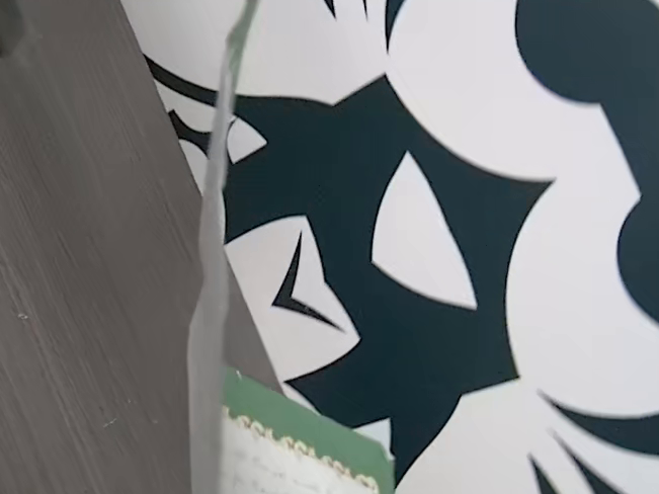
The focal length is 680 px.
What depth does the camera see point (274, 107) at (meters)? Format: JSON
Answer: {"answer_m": 0.553}
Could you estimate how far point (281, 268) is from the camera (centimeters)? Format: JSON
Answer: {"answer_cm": 57.5}
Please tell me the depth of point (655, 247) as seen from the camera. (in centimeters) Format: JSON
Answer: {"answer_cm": 46.7}
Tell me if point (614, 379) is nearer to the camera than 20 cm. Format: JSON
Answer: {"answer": false}
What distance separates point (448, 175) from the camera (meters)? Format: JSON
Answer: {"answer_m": 0.509}
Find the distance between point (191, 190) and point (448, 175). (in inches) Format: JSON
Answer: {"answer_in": 8.1}
